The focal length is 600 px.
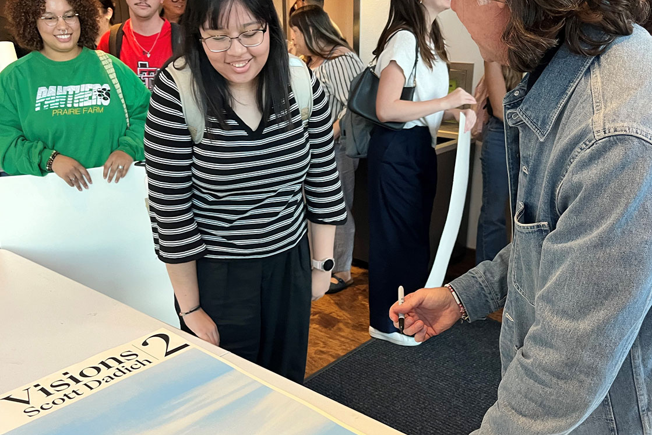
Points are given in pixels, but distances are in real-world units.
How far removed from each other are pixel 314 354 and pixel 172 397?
1665 mm

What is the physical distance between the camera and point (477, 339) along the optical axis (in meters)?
2.74

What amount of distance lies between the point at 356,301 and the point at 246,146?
6.45 feet

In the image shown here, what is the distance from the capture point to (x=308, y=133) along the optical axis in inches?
59.9

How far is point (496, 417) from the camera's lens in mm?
663

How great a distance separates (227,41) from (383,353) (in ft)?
5.70

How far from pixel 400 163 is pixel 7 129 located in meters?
1.48

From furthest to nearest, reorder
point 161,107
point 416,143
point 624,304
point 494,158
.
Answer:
1. point 494,158
2. point 416,143
3. point 161,107
4. point 624,304

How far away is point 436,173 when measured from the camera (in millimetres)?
2588

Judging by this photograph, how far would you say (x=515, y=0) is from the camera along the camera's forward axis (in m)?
0.65

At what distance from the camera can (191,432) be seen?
0.94 meters

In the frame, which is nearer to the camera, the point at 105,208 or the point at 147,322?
the point at 147,322

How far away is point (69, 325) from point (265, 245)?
1.57 ft

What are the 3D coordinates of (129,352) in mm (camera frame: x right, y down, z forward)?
(-388, 266, 1183)

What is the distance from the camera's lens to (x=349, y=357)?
2.61 metres

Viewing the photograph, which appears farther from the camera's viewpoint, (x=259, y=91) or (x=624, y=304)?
(x=259, y=91)

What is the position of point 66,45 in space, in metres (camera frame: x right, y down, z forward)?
(-0.94, -0.62, 2.19)

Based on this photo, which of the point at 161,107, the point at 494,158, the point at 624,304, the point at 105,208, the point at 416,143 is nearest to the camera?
the point at 624,304

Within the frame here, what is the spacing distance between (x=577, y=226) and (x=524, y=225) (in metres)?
0.14

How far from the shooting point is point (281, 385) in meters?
1.08

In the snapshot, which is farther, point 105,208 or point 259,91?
point 105,208

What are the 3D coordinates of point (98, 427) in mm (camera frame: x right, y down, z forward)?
(-363, 334, 958)

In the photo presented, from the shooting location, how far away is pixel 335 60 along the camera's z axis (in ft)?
9.54
